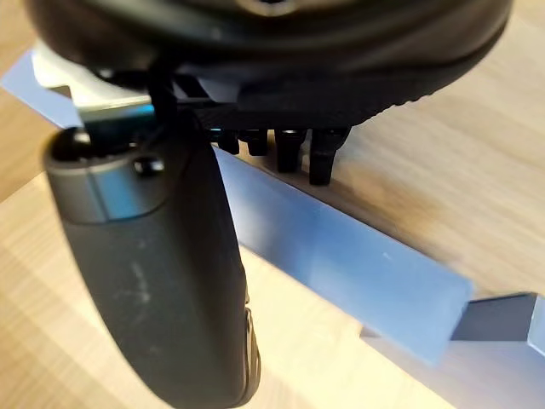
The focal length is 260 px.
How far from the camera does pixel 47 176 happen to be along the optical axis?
4.7 cm

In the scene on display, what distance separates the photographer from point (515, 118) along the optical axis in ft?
0.313

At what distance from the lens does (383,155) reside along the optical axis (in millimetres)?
133

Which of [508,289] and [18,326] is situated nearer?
[508,289]

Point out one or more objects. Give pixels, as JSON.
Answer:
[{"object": "folder", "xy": [358, 265]}]

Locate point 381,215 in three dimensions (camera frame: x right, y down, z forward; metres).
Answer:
(0.061, 0.004, 0.150)

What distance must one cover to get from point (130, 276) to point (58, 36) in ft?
0.149

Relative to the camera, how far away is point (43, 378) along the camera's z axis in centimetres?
26.8

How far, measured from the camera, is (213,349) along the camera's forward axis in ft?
0.215

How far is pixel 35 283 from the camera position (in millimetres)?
300

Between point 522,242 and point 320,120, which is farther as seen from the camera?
point 522,242

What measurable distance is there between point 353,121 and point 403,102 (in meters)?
0.016

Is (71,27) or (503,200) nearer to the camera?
(71,27)

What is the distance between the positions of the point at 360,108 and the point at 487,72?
6.5 centimetres

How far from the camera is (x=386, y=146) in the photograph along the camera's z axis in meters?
0.130

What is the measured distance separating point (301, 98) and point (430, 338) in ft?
0.346

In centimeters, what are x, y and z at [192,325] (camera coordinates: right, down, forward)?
(-2.0, 2.8, 6.0)

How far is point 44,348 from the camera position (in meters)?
0.277
